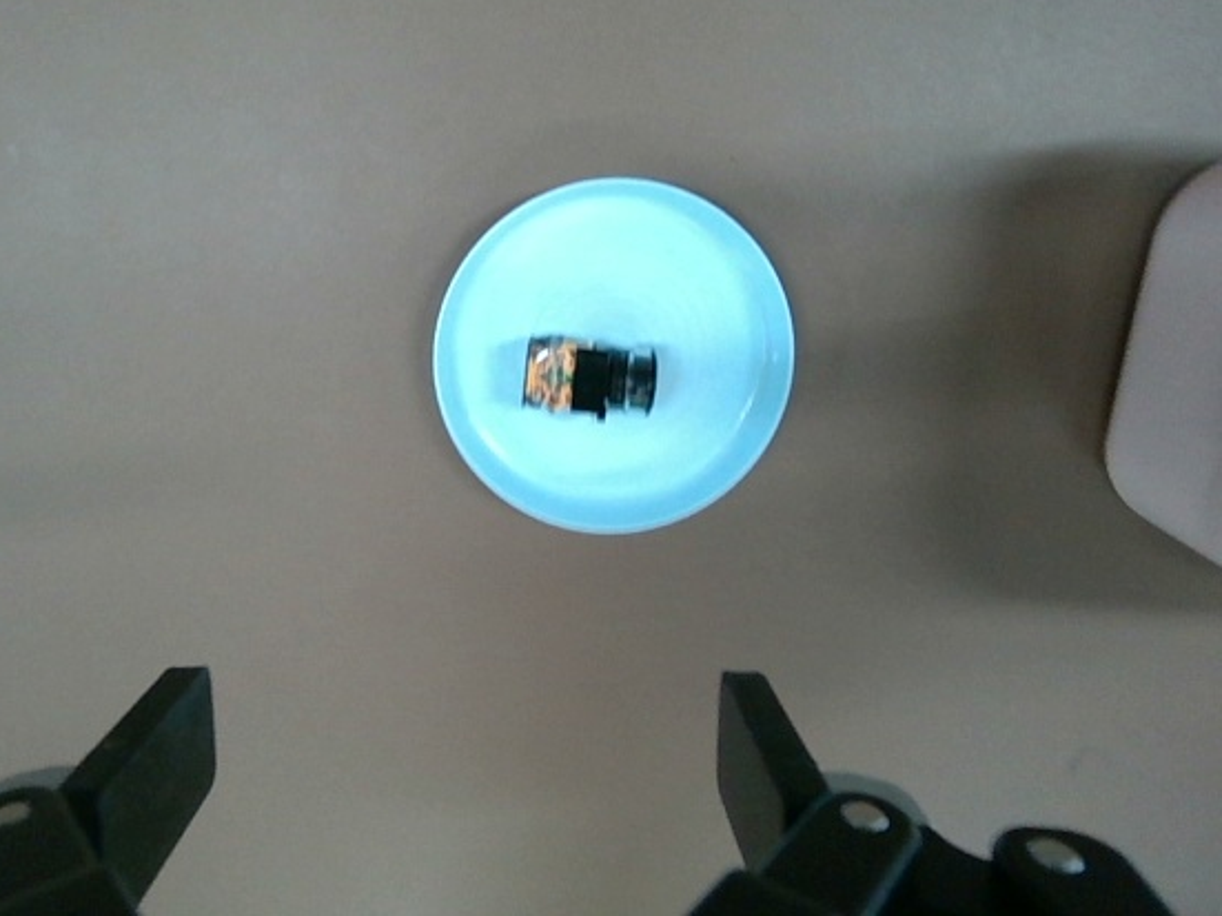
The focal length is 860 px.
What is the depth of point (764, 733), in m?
0.126
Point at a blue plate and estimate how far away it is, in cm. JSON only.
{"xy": [624, 262], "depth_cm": 44.7}
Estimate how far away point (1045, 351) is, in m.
0.460
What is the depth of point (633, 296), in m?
0.452
